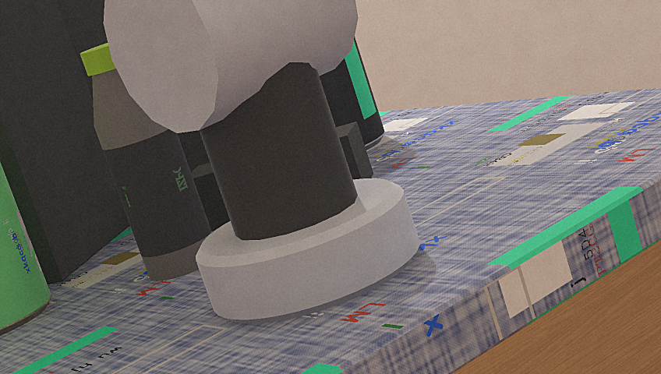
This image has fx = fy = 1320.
Prompt: Which has the larger distance to the camera, pixel (579, 355) or pixel (54, 132)?
Response: Pixel (579, 355)

Prompt: Give the 3D distance separating pixel (178, 308) and the bottle seen at (146, 174). Report lengths in inches. Roughly is fine.
Response: 3 inches

Prompt: Distance of the bottle seen at (146, 174) from the lens? Report lengths in inches. Roughly is fine.
Response: 29 inches

Prompt: how far away is pixel (273, 314) from the camera in this shot
Report lengths in inches. Roughly is fine.
Response: 24 inches

Prompt: Any idea how far pixel (54, 132) is from pixel (8, 161)? Report lengths in inches. Roughly is fine.
Response: 2 inches

Prompt: If you measured from the camera, would pixel (178, 308) or pixel (8, 161) be closer?
Response: Pixel (178, 308)

Prompt: Give me the direct distance from pixel (47, 71) to pixel (85, 91). Report lengths in inches. Roughly is fine.
Response: 2 inches

Prompt: In this photo, does pixel (85, 91) lie less than 80 inches from the point the shot was taken from? (yes/no)
Response: Yes

